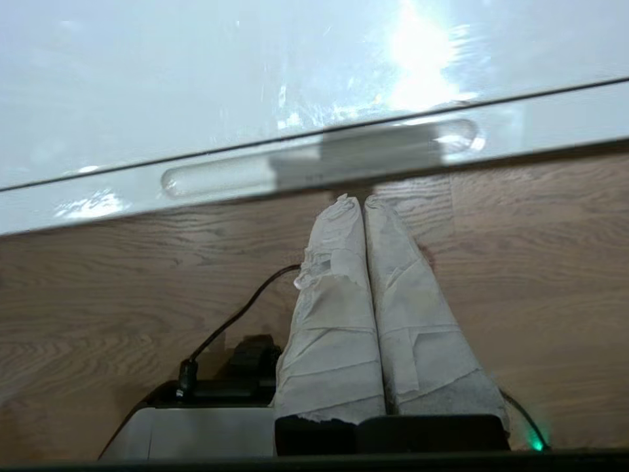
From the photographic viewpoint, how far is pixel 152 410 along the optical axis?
24.00 inches

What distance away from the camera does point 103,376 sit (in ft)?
3.048

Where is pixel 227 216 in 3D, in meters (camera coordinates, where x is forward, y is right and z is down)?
(0.822, -0.168, -0.036)

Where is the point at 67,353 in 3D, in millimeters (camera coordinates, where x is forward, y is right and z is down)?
(936, -543, 258)

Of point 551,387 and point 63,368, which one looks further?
point 63,368

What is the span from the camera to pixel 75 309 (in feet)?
2.993

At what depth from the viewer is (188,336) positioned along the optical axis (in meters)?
0.875

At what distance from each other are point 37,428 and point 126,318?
1.248ft

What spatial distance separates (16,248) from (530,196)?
40.73 inches

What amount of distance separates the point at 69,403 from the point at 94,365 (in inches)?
4.78

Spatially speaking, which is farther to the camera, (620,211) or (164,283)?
(164,283)

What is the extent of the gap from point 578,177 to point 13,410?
128.7cm

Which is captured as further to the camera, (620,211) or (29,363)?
(29,363)

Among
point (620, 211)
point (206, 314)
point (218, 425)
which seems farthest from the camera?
point (206, 314)

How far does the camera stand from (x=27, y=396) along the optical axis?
3.201 ft

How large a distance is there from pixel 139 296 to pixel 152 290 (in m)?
0.034

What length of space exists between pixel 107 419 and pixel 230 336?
0.371 metres

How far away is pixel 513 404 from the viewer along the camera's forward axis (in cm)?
79.1

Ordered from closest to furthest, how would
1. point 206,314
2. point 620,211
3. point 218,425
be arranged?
point 218,425
point 620,211
point 206,314

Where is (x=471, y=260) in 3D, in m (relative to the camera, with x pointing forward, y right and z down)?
(0.763, 0.288, 0.046)

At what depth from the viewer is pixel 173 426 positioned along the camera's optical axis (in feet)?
1.999

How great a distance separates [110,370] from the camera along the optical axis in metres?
0.923

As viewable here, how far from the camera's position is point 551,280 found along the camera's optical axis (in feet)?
2.429
